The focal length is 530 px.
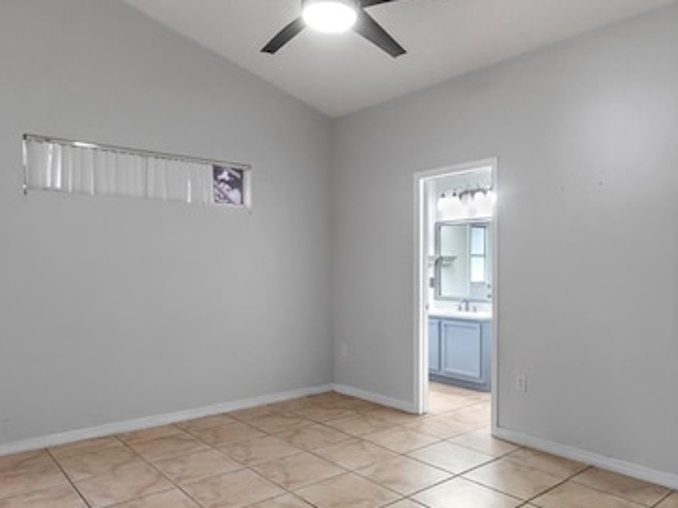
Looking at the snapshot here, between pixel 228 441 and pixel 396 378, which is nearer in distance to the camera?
pixel 228 441

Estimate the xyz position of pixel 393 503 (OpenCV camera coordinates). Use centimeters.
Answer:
(30, 139, 289)

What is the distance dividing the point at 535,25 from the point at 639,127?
3.14 ft

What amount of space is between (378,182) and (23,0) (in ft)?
10.2

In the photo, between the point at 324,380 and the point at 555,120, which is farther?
the point at 324,380

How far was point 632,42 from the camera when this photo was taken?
3283 mm

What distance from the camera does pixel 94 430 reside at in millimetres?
4050

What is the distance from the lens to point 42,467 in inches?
136

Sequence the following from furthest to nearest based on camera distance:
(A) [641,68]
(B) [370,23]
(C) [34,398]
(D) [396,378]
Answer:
1. (D) [396,378]
2. (C) [34,398]
3. (A) [641,68]
4. (B) [370,23]

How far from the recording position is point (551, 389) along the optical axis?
3672 mm

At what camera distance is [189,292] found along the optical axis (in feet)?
15.0

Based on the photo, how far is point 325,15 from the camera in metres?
2.42

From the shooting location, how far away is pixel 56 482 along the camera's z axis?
3.21 m

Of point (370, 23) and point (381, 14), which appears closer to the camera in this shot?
point (370, 23)

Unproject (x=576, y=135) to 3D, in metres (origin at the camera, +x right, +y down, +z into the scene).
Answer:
(1.59, -0.79, 3.56)

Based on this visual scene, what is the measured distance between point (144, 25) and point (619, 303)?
415 centimetres

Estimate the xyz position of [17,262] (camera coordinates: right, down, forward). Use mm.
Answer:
(-2292, 66, 3781)

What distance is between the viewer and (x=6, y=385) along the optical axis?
146 inches

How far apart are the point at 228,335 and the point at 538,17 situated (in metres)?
3.49

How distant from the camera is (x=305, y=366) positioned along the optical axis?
5337 mm

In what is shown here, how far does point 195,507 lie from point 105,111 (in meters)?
3.02

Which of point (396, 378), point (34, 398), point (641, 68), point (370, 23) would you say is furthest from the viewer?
point (396, 378)

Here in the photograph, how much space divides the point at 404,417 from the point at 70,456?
261cm
